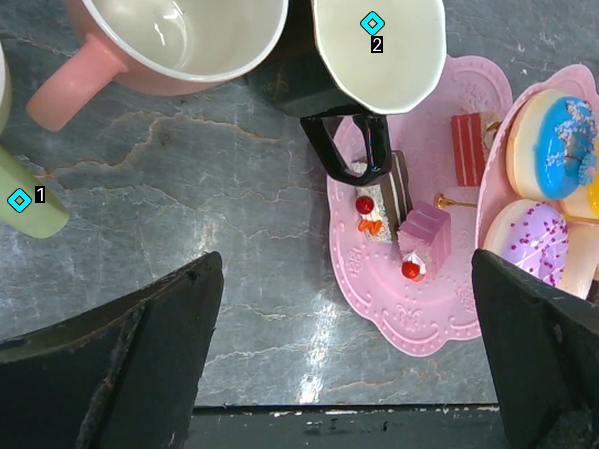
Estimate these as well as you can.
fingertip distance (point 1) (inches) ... 4.6
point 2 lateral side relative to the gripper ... right
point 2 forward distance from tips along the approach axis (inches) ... 6.4
